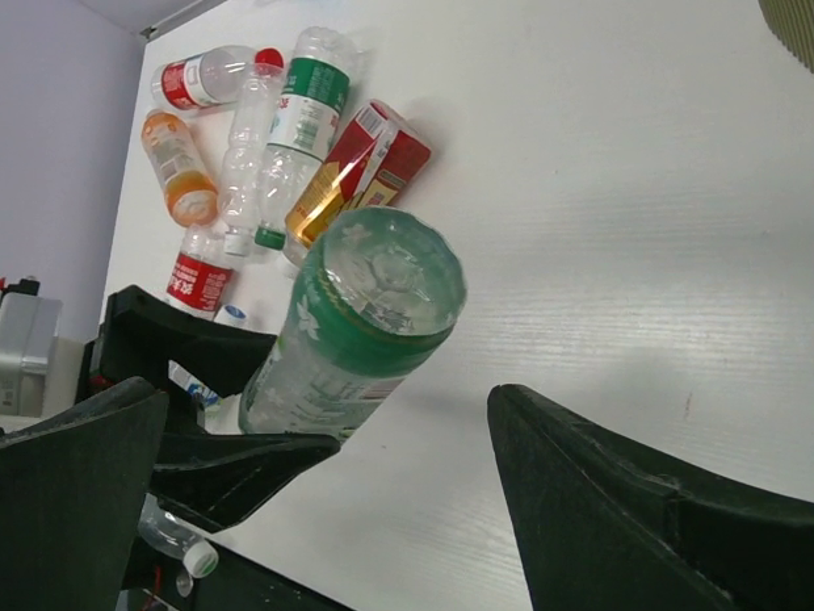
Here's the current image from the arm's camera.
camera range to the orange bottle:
73.3 cm.
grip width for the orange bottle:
5.7 cm.
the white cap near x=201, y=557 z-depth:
61.5 cm.
